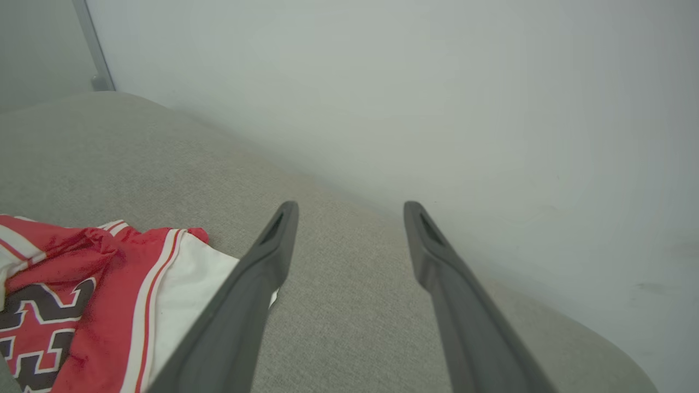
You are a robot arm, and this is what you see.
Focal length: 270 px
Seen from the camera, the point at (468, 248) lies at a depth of 531 mm.
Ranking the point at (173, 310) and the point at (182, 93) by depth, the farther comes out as the point at (182, 93).
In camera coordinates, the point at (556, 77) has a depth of 339 mm.
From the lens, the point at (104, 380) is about 185 mm away.
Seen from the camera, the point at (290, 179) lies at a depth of 450 mm.
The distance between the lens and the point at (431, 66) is 402 mm.
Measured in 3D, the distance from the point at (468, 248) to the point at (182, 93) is 804 mm.
